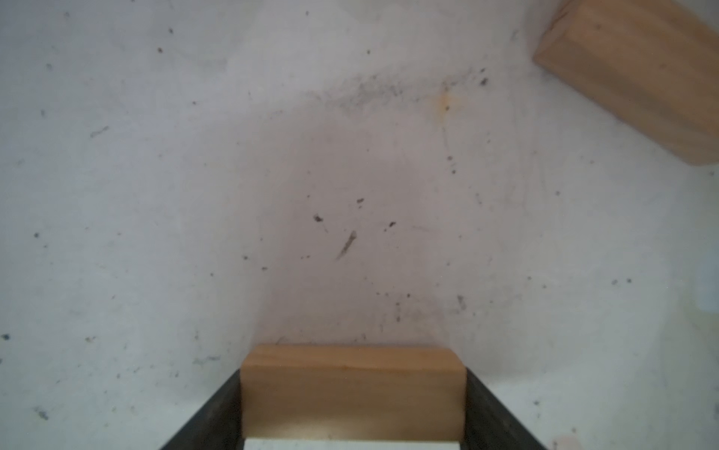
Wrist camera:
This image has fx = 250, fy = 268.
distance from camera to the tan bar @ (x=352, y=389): 82 mm
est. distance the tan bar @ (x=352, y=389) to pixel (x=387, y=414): 14 mm
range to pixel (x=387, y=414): 82 mm
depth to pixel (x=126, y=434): 100 mm
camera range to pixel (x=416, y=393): 82 mm
